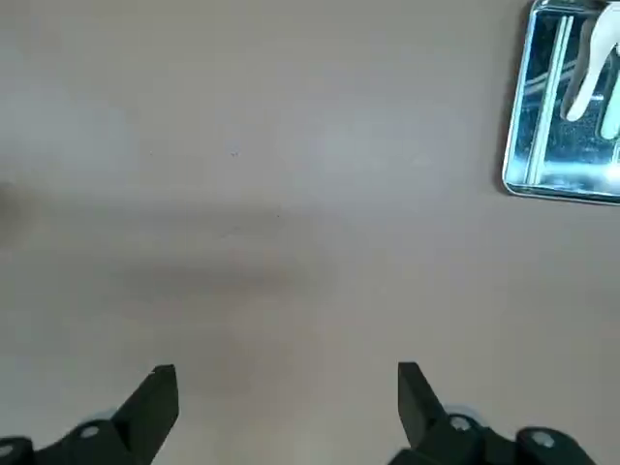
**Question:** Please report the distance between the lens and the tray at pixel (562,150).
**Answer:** 52.7 cm

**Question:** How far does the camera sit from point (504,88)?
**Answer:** 52.1 cm

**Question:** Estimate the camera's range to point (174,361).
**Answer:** 57.9 cm

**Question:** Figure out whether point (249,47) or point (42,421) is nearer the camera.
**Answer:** point (249,47)

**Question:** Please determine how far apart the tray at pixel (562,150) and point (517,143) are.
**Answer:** 6.4 cm

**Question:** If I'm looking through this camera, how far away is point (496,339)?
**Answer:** 57.1 cm

